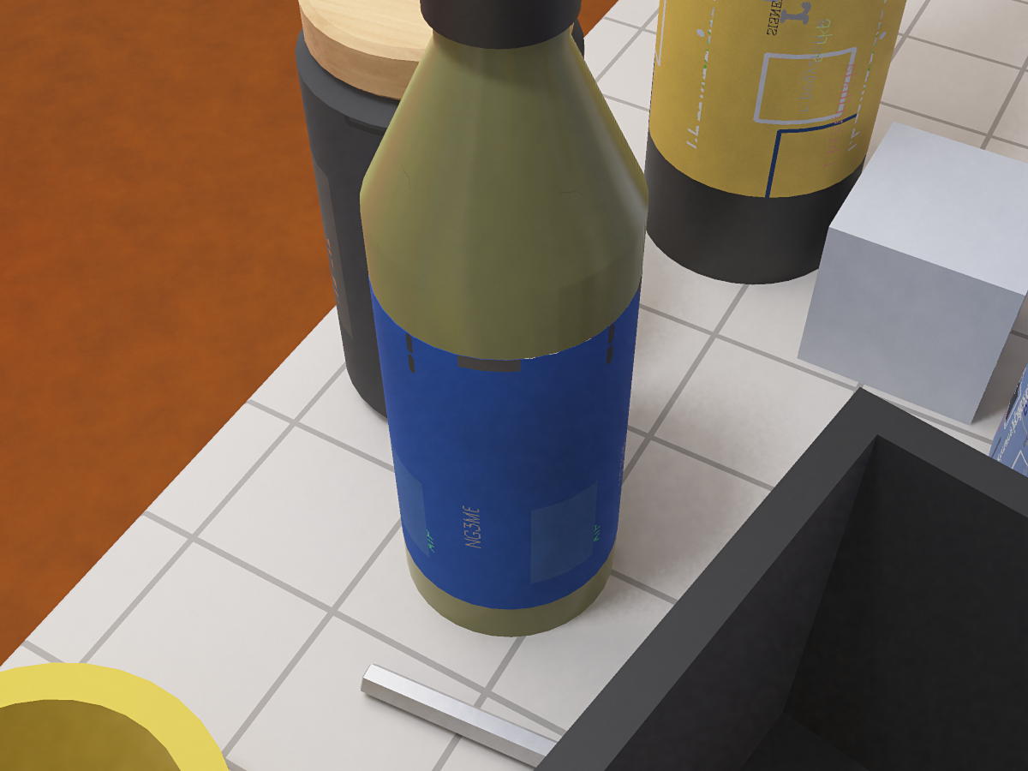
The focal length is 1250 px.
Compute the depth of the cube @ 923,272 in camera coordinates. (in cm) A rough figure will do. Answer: 36 centimeters
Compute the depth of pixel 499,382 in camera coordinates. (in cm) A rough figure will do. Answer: 27 centimeters
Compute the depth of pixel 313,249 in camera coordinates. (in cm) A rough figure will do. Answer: 174 centimeters
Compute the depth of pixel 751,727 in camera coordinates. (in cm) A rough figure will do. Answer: 30 centimeters
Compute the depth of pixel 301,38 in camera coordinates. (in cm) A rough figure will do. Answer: 32 centimeters
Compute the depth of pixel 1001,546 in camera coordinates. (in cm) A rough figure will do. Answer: 24 centimeters
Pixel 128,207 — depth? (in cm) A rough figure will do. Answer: 180 centimeters
